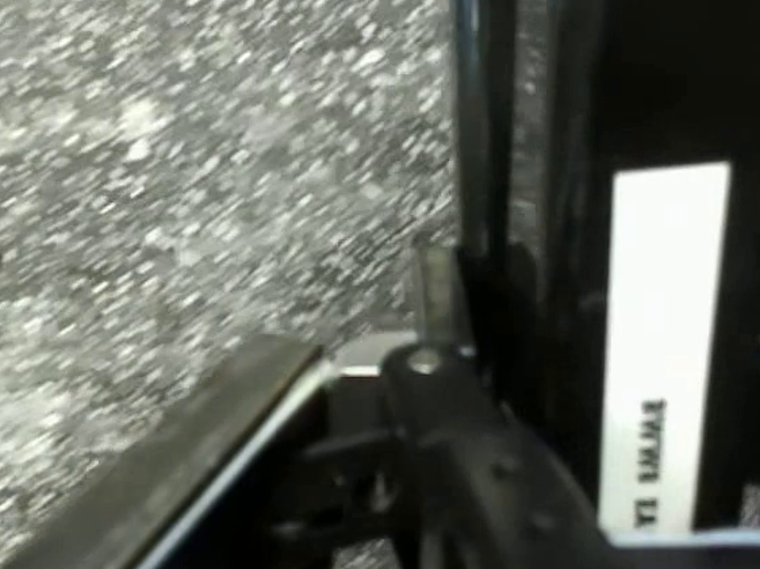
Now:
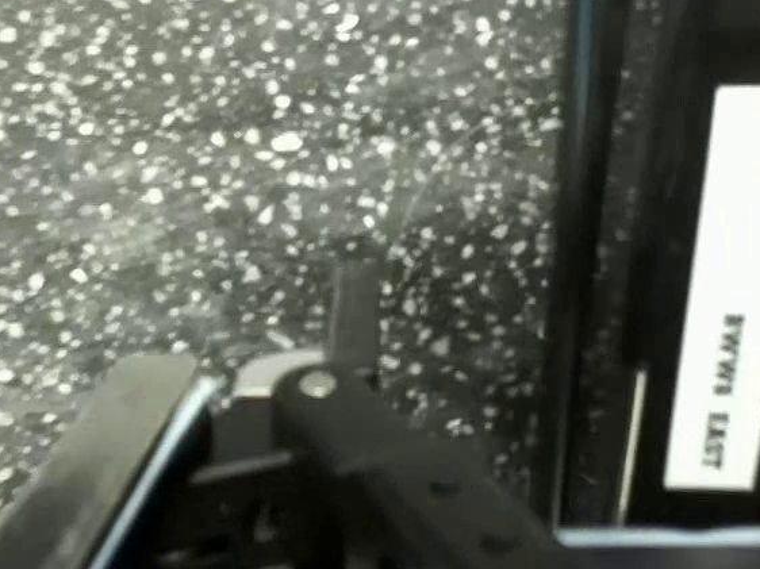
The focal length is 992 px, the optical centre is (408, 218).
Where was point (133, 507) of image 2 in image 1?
on the gripper
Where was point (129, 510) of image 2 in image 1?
on the gripper
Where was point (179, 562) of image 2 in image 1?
on the gripper
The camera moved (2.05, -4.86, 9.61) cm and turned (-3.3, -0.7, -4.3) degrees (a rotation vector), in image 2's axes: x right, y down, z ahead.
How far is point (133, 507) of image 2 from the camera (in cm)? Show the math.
In image 1: it moves with the camera, so can't triangulate
Depth by eye ≈ 10.1 cm
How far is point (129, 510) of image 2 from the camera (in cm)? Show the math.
In image 1: it moves with the camera, so can't triangulate
Depth by eye ≈ 10.0 cm
